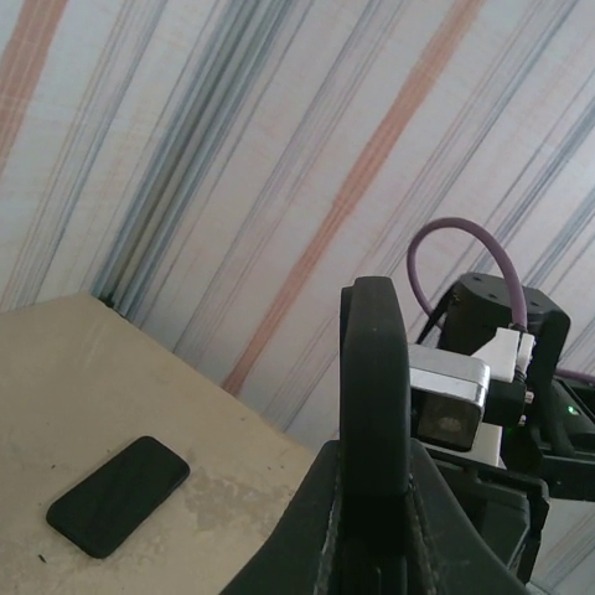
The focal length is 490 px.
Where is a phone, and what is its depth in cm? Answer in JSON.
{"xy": [102, 508], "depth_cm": 47.8}
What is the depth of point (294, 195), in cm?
75.2
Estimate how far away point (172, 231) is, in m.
0.80
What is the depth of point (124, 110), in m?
0.61
